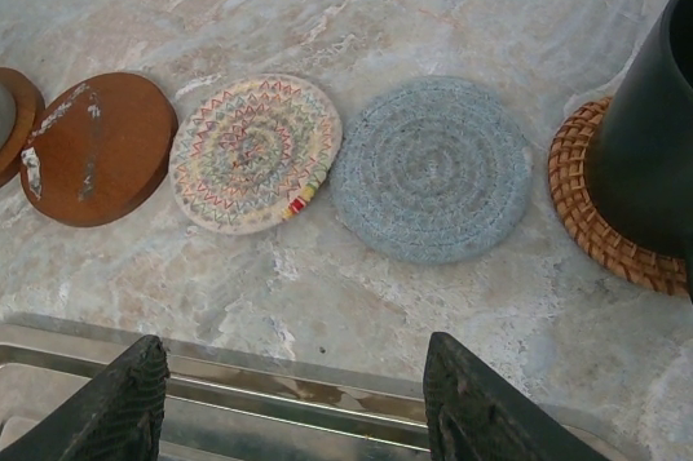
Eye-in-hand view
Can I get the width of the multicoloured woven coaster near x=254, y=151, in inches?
It's about 4.2 in across.
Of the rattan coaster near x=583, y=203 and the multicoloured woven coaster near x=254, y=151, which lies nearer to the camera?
The rattan coaster, it seems.
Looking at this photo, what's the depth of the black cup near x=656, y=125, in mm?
Close to 172 mm.
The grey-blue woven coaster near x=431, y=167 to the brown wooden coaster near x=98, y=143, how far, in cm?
Somewhere around 20.5 cm.
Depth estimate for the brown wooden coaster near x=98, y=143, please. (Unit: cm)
That's 32.4 cm.
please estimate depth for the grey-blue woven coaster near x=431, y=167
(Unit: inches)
About 10.5 in.
